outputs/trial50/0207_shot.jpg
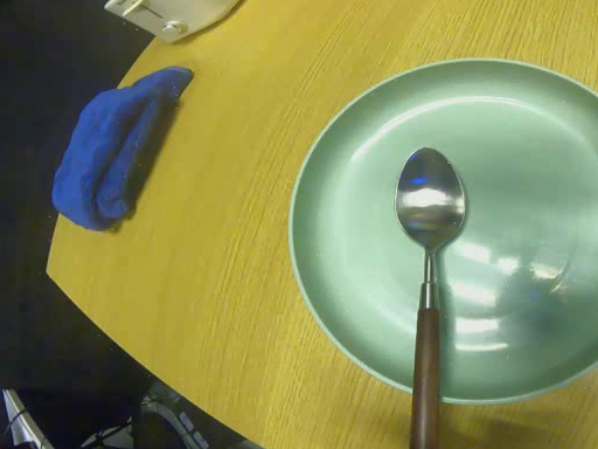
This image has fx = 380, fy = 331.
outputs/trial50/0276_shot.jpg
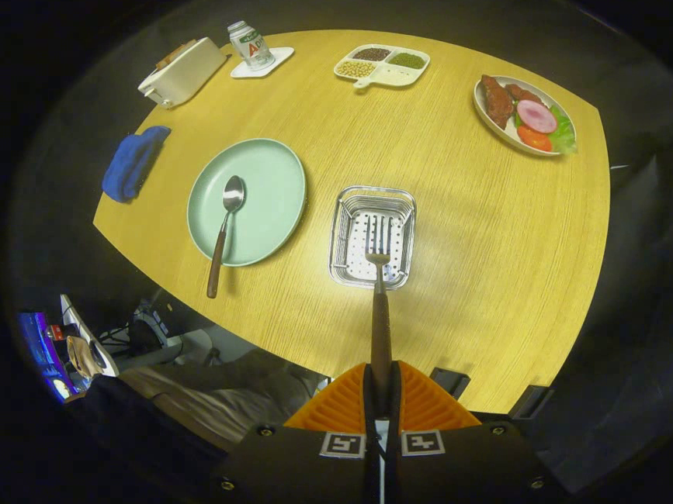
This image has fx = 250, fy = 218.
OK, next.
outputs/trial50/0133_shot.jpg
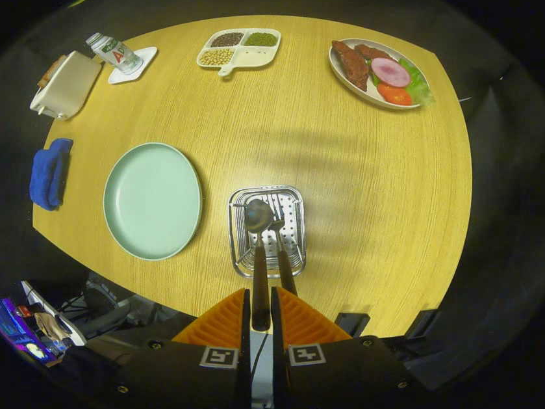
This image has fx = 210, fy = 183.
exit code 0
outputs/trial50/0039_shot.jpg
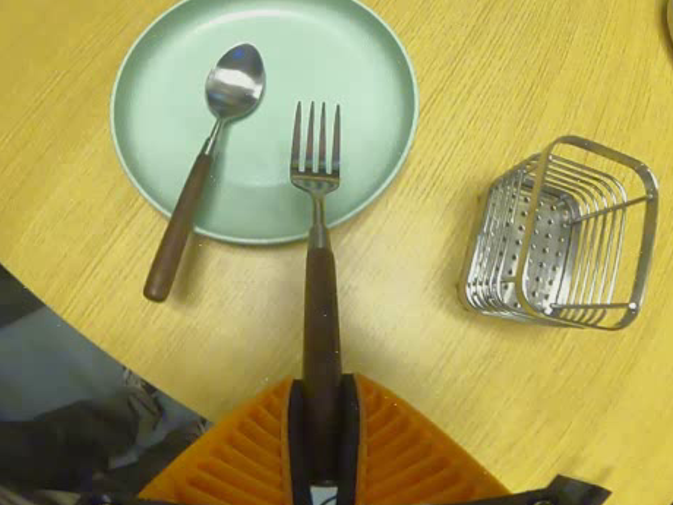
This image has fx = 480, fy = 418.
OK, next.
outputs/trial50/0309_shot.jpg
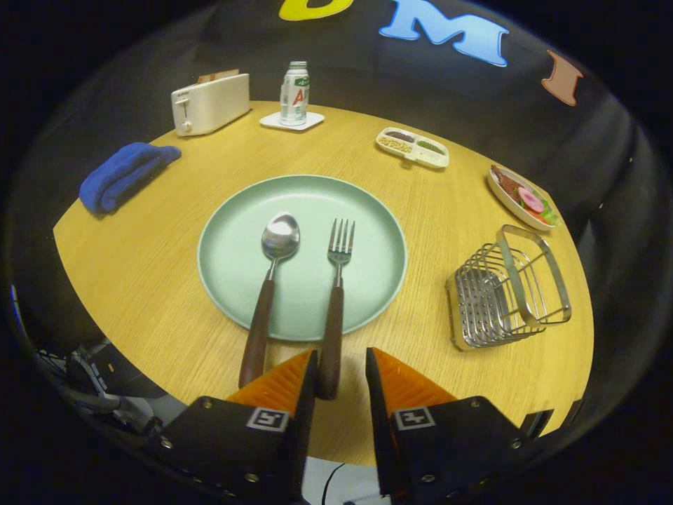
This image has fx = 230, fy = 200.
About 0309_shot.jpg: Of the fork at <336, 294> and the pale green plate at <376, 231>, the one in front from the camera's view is the fork.
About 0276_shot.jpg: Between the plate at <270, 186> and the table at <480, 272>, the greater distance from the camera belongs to the plate.
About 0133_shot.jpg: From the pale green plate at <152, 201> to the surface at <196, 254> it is 5.1 in.
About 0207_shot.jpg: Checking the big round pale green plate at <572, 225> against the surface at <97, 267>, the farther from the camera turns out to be the surface at <97, 267>.
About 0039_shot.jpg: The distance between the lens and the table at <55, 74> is 12.3 in.
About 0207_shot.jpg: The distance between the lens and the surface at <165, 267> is 13.4 in.
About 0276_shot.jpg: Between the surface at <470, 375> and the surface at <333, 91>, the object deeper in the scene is the surface at <333, 91>.
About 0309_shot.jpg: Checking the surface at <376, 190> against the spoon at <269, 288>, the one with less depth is the spoon at <269, 288>.
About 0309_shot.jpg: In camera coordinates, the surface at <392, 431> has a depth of 2.2 in.
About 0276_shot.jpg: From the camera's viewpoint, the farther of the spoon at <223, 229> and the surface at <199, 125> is the surface at <199, 125>.
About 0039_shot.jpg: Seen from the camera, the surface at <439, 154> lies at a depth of 12.6 in.
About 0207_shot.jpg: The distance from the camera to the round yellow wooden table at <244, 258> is 11.3 in.
